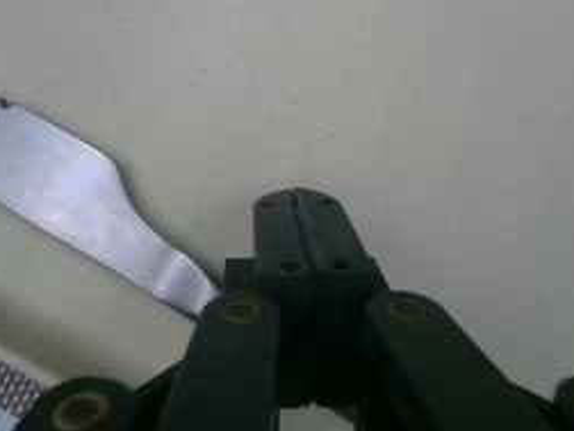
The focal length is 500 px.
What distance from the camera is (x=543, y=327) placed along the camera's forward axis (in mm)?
119

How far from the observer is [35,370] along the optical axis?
0.10m

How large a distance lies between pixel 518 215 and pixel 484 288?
0.062ft

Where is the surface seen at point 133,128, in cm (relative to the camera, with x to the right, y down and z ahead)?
(-3.5, -2.0, 11.1)

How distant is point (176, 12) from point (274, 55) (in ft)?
0.08

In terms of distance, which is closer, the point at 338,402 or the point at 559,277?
the point at 338,402

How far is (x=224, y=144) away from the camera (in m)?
0.11

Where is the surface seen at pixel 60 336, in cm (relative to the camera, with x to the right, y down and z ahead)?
(-5.0, 2.7, 10.7)

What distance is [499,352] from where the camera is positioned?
0.387 feet

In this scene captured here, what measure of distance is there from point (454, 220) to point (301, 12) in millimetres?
60

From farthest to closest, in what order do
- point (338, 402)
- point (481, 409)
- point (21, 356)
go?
point (21, 356), point (338, 402), point (481, 409)

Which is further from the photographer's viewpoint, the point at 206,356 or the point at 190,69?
the point at 190,69

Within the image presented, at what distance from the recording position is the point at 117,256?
11.0cm

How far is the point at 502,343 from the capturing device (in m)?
0.12

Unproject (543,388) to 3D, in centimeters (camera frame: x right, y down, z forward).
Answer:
(5.8, 4.0, 11.9)

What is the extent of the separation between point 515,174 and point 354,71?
0.147 ft

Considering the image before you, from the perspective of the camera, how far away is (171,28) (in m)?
0.11

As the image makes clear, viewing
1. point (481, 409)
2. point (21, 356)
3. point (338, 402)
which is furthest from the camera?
point (21, 356)

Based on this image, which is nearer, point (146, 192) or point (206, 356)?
point (206, 356)

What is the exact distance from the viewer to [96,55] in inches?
4.35

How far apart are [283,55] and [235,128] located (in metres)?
0.02

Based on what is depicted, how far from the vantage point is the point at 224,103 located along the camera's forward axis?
0.11m
